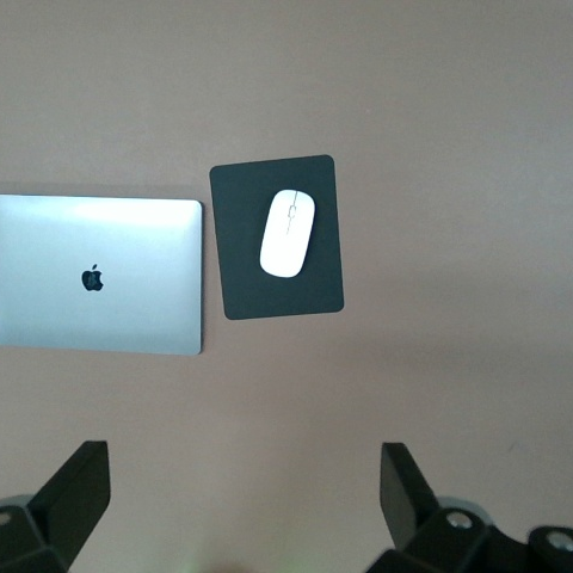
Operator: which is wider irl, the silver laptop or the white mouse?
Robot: The silver laptop.
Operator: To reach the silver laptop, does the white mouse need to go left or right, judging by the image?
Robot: Left.
